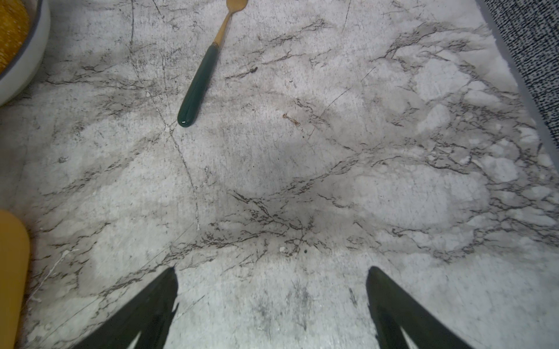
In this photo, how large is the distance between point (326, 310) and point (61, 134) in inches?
11.14

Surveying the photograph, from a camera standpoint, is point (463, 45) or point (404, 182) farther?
point (463, 45)

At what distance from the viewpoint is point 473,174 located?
18.1cm

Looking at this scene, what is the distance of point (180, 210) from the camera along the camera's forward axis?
17.2 centimetres

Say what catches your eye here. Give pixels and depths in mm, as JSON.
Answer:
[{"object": "metal fork", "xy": [199, 87], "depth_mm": 190}]

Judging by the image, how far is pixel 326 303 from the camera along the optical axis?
15.6 cm

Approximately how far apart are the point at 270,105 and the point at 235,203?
0.316 feet

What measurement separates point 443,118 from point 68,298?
0.36 m

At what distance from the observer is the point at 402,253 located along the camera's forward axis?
16.5 cm

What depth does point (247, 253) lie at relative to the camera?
6.48 inches

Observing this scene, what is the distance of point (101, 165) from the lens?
181 millimetres

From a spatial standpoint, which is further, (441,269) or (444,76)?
(444,76)

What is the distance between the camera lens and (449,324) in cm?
15.3

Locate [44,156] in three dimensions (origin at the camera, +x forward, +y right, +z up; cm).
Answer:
(18.3, -21.3, 1.1)

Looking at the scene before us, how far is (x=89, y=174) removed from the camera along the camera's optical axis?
0.588 ft

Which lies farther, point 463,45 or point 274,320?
point 463,45

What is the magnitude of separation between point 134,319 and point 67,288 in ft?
0.51

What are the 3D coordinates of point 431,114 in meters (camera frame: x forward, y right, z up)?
(0.194, 0.157, 0.051)
